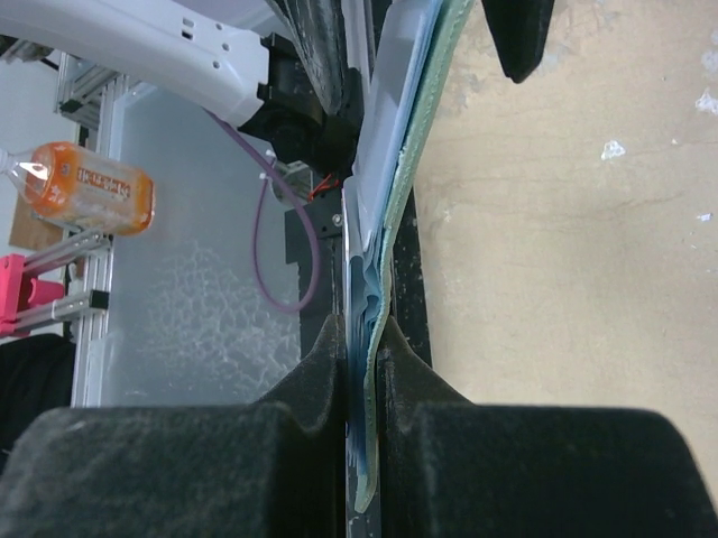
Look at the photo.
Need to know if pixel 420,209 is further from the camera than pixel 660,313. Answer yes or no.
yes

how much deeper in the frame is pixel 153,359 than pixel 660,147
11.0 inches

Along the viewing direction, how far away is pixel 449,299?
16.2 inches

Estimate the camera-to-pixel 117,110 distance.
32.2 inches

